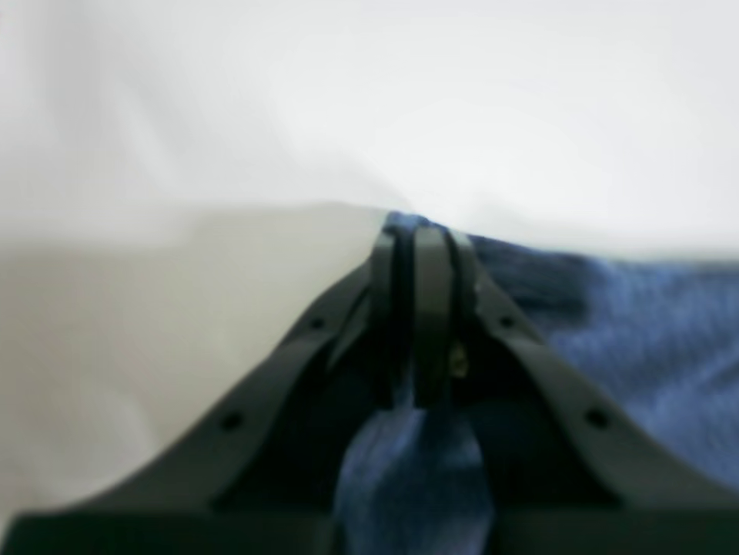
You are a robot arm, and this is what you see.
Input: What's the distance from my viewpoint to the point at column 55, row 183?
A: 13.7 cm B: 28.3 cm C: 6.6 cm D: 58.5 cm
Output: A
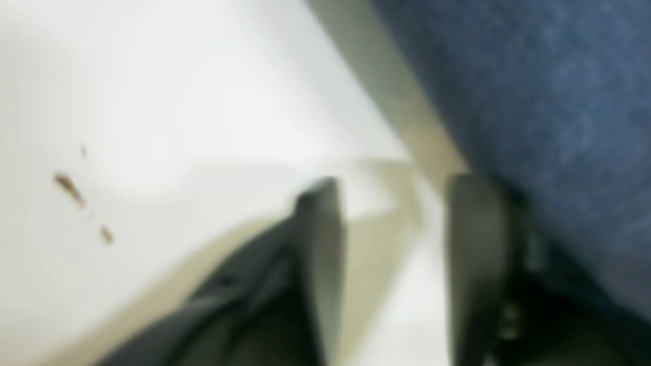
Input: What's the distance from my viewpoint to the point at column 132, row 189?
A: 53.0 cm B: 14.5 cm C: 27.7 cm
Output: B
